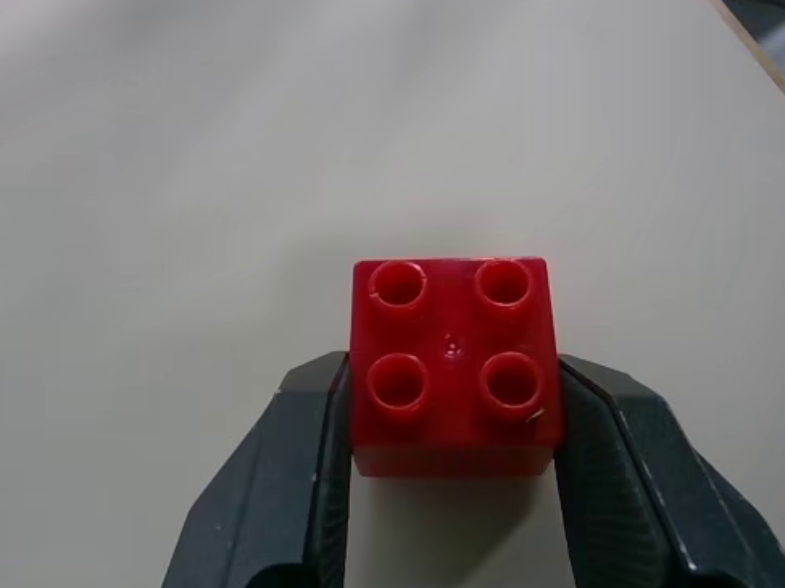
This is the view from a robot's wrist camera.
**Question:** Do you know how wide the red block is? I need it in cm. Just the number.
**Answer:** 3.0

